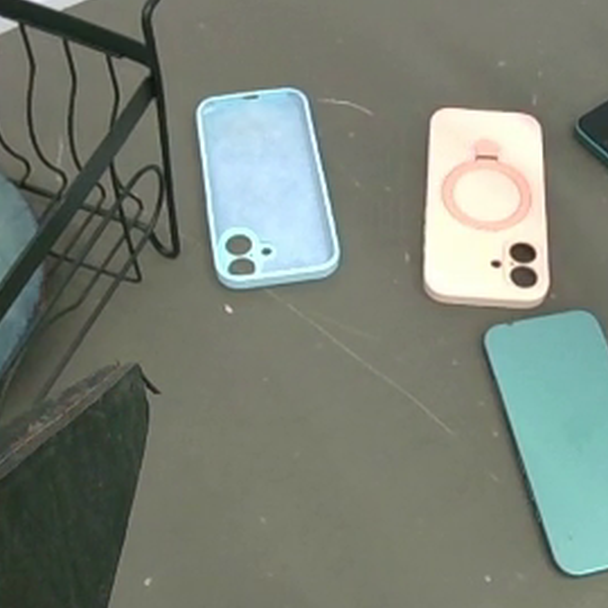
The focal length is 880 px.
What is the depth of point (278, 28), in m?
0.66
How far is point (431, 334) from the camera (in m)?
0.52
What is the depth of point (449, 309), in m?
0.53
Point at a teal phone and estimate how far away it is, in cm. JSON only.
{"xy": [566, 469], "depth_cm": 46.8}
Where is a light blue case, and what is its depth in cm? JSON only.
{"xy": [266, 181], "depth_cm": 57.3}
